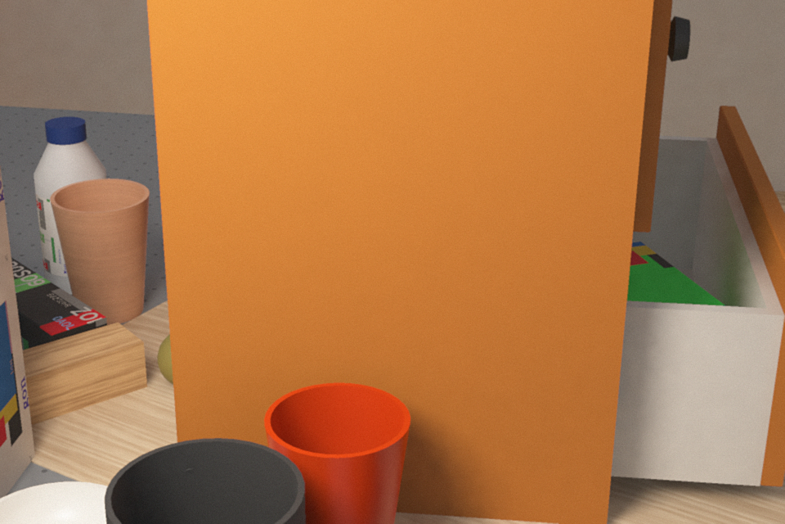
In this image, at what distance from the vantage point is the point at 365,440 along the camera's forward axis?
696 mm

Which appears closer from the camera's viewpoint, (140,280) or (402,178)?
(402,178)

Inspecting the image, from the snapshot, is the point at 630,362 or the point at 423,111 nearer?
the point at 423,111

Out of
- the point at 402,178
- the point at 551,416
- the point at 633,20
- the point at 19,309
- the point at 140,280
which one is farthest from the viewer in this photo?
the point at 140,280

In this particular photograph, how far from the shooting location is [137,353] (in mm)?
857

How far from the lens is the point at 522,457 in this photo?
0.716 m

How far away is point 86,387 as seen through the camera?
2.757 feet

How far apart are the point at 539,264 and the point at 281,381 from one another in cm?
15.8

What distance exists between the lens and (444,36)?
24.65 inches

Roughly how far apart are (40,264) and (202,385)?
1.277ft

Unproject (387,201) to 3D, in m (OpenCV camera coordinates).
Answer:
(-0.003, -0.031, 0.664)

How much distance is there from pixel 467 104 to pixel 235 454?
206 mm

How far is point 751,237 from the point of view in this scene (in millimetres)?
795

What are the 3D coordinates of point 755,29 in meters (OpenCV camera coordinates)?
(1.021, -0.653, 3.625)

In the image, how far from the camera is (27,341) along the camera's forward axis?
0.889m

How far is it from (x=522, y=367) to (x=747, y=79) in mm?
3188

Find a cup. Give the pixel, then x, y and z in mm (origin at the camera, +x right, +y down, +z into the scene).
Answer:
(105, 244), at (-206, -13, 924)

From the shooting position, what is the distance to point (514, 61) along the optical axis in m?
0.627
